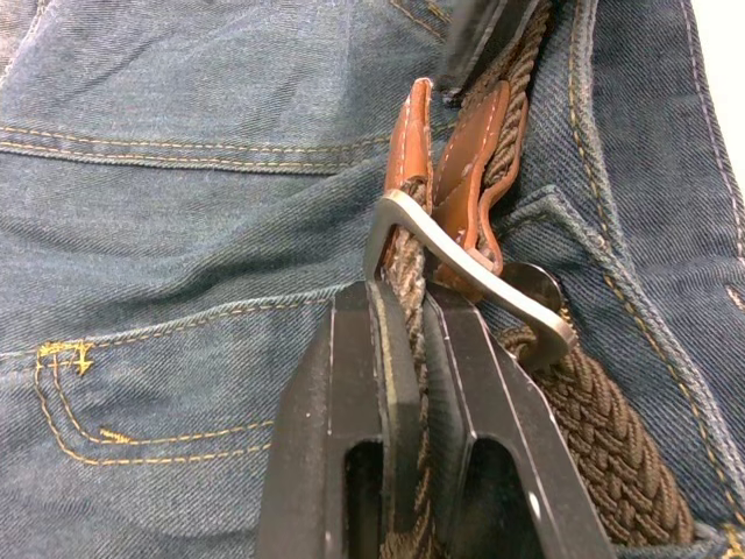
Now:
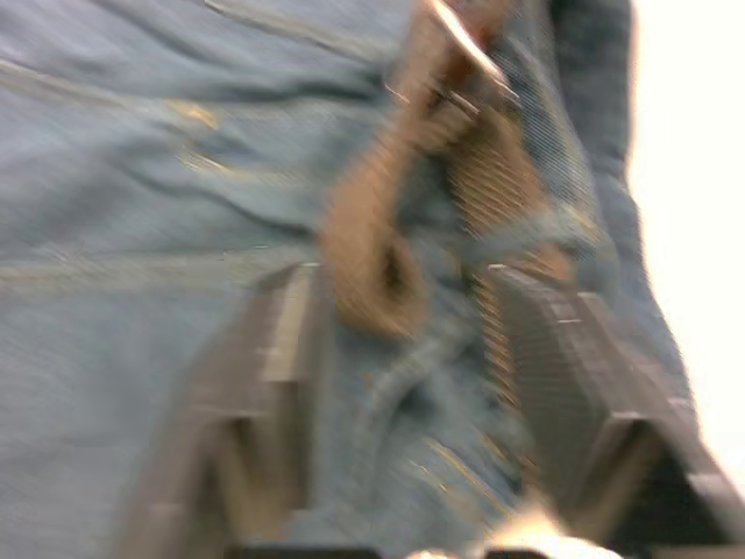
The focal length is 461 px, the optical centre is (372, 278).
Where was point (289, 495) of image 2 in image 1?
on the gripper
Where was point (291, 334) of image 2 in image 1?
moved
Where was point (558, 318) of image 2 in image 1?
moved
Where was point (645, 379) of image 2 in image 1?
on the gripper
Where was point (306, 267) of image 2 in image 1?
moved
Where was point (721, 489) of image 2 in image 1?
on the gripper
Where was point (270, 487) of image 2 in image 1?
on the gripper
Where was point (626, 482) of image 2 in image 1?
on the gripper
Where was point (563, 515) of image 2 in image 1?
on the gripper
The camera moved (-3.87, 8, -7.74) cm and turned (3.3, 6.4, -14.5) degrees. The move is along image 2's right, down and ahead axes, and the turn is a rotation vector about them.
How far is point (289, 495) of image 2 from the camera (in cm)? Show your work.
In image 1: it moves with the camera, so can't triangulate
Depth by eye ≈ 6.9 cm
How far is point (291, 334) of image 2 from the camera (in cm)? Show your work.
In image 1: it moved, so can't triangulate
Depth by eye ≈ 6.9 cm
